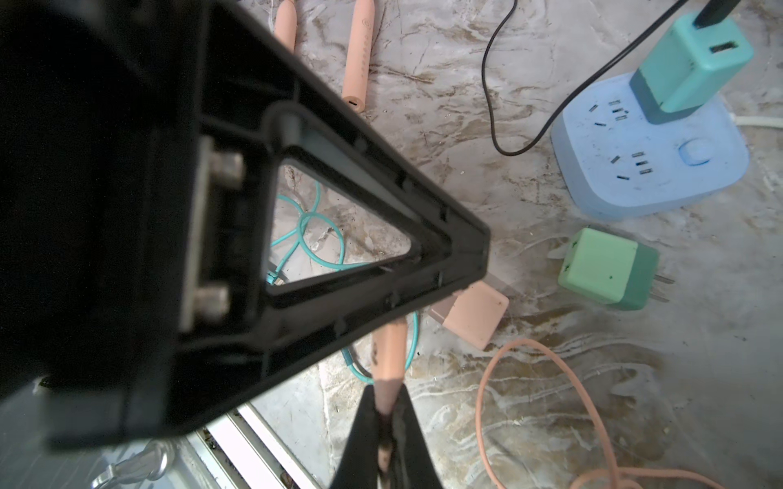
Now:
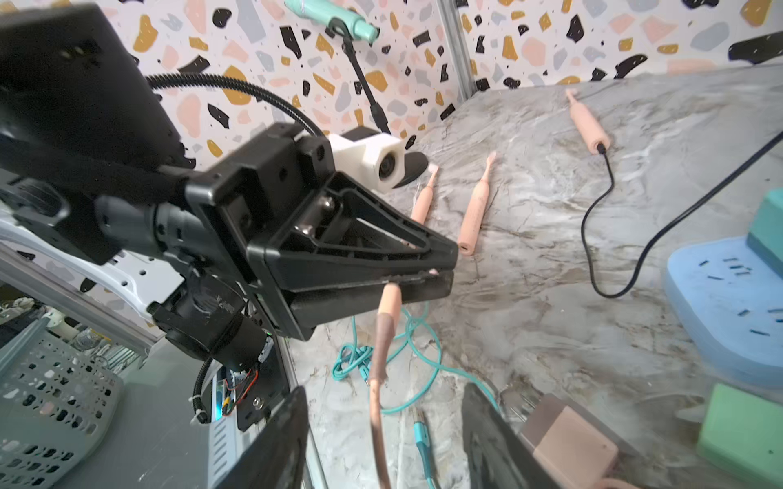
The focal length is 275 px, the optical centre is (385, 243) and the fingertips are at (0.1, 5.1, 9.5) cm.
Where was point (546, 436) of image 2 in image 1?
[454, 306]
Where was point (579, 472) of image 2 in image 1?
[481, 329]
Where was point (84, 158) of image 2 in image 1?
out of view
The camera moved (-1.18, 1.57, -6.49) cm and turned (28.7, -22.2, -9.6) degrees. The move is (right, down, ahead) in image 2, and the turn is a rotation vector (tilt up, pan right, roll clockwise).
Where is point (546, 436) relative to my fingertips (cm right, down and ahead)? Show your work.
Match in image 1: (454, 306)
Lens distortion: small
Without the rotation = (454, 306) rotated by (-28.7, 22.2, 9.6) degrees = (608, 565)
Parallax in y = 565 − 436 = 129 px
Pixels from centre = 565 − 243 = 322 px
Depth = (focal length × move down − pixels from centre × move ahead) ÷ parallax = (275 × 1.57 − 322 × (-6.49)) ÷ 129 = (431.75 − (-2089.78)) ÷ 129 = 2521.53 ÷ 129 = 19.5 cm
Right of the camera ≈ 11.4 cm
Down from the camera ≈ 12.8 cm
Offset = (right, down, depth) − fingertips = (11.4, 12.8, 19.5) − (0.1, 5.1, 9.5) = (11.3, 7.7, 10.0) cm
Between the fingers? no
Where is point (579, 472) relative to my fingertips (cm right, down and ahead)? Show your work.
Match in image 1: (481, 329)
Lens distortion: small
Without the rotation = (481, 329) rotated by (-28.7, 22.2, 9.6) degrees = (676, 652)
Parallax in y = 652 − 472 = 180 px
Pixels from centre = 652 − 243 = 409 px
Depth = (focal length × move down − pixels from centre × move ahead) ÷ parallax = (275 × 1.57 − 409 × (-6.49)) ÷ 180 = (431.75 − (-2654.41)) ÷ 180 = 3086.16 ÷ 180 = 17.1 cm
Right of the camera ≈ 12.1 cm
Down from the camera ≈ 13.3 cm
Offset = (right, down, depth) − fingertips = (12.1, 13.3, 17.1) − (0.1, 5.1, 9.5) = (12.0, 8.2, 7.6) cm
Between the fingers? no
